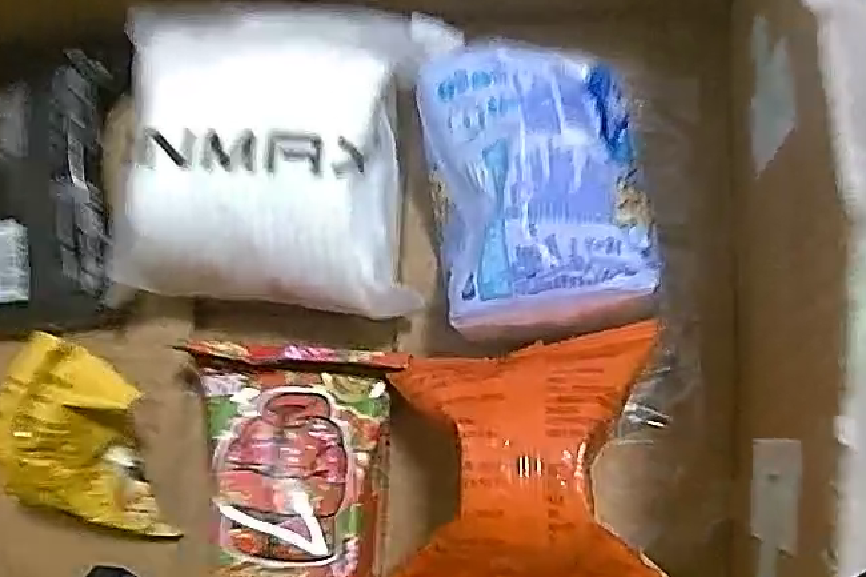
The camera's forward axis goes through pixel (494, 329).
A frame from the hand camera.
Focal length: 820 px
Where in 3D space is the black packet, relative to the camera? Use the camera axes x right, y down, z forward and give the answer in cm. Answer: -17.6, -4.9, 28.8
